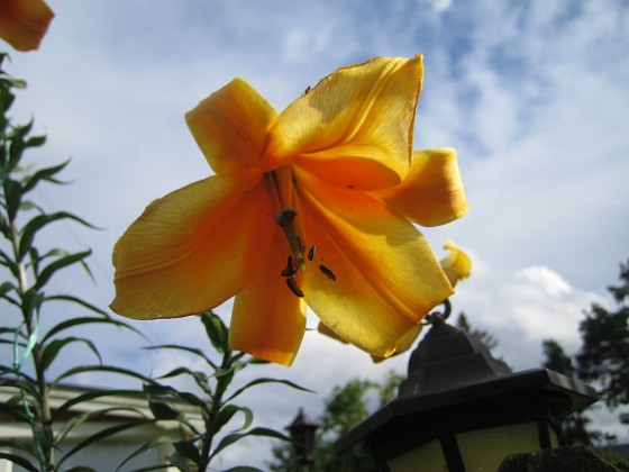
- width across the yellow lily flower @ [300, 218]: 6 inches.
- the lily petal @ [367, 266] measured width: 2 inches.
